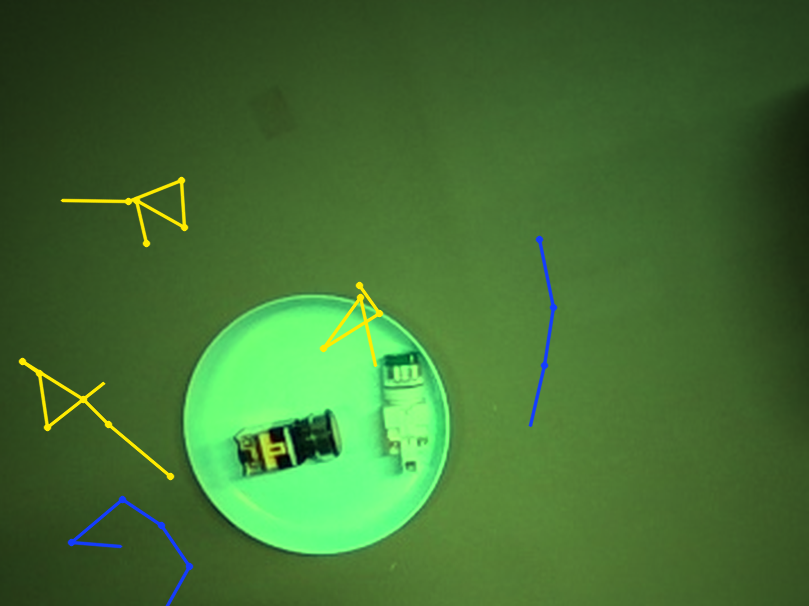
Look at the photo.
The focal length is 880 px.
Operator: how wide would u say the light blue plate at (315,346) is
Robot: ~7.3 inches
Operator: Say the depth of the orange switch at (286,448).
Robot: ~24.2 inches
